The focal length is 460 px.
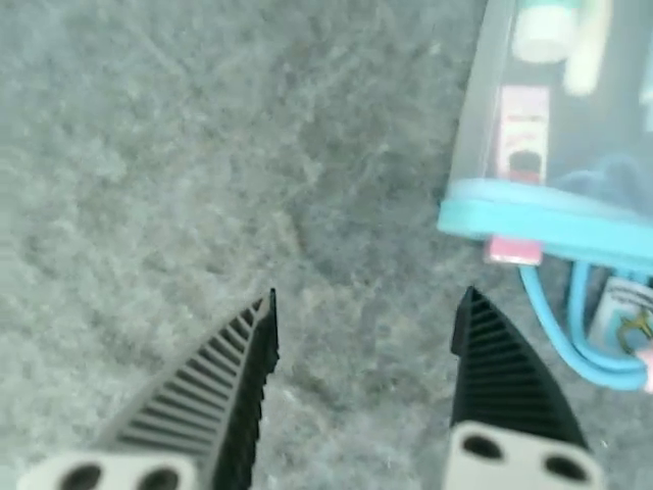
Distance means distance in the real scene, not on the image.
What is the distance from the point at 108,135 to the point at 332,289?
10.4 centimetres

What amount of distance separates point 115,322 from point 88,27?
0.113m

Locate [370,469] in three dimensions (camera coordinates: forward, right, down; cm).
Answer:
(17.3, 1.7, 8.3)

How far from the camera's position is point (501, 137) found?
0.159m

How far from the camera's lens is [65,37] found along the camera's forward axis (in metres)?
0.176

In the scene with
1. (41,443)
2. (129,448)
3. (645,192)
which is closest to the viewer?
(129,448)

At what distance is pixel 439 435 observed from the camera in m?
0.169

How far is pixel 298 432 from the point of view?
17.5 centimetres

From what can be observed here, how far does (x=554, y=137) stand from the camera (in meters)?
0.157

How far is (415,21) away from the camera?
159mm

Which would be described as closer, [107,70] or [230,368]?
[230,368]

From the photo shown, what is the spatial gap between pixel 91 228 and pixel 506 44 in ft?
0.545

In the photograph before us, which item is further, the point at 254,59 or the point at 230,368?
the point at 254,59

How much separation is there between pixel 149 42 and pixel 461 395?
0.531ft

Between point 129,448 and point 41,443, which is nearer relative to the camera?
point 129,448

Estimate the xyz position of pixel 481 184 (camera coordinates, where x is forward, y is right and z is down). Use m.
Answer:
(0.153, 0.052, -0.021)

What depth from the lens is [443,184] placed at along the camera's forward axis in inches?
6.40

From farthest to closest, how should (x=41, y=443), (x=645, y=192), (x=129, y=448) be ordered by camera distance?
(x=41, y=443) > (x=645, y=192) > (x=129, y=448)

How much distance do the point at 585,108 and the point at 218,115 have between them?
12.8cm

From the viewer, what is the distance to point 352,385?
6.76 inches

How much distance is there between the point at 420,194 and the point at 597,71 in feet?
0.229

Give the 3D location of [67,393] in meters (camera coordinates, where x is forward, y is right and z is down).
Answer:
(0.187, -0.104, 0.059)

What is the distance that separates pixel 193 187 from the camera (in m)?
0.174
